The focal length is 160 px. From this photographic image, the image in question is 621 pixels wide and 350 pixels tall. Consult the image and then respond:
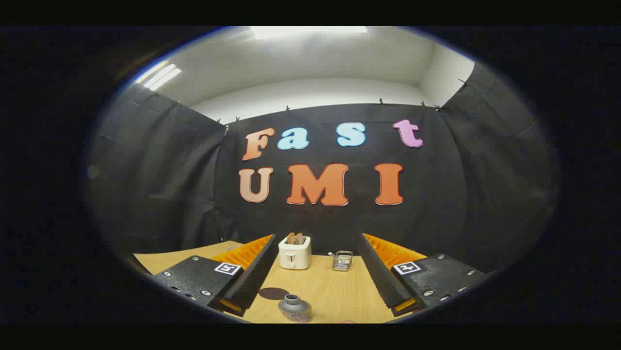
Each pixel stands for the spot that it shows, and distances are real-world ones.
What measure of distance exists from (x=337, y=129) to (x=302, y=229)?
778mm

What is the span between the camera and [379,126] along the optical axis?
950 millimetres

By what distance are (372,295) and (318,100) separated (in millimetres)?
1759

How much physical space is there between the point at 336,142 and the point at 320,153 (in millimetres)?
134

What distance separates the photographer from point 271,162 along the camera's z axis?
105.7 centimetres

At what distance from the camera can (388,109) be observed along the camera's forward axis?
96.7 centimetres

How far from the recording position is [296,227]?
0.94 meters

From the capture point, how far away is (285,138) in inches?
42.24

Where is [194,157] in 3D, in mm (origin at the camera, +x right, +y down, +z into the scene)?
(-859, -193, 880)

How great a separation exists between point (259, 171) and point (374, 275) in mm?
1082

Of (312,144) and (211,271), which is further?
(312,144)

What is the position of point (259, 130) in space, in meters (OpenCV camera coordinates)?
(-0.438, -0.458, 1.138)

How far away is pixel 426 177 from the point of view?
0.82 metres

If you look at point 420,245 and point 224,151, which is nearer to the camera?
point 420,245

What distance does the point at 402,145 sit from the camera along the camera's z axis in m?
0.89

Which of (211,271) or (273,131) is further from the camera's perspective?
(273,131)

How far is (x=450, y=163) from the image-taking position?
0.79 meters

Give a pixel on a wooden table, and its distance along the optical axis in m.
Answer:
(335, 291), 0.448 m
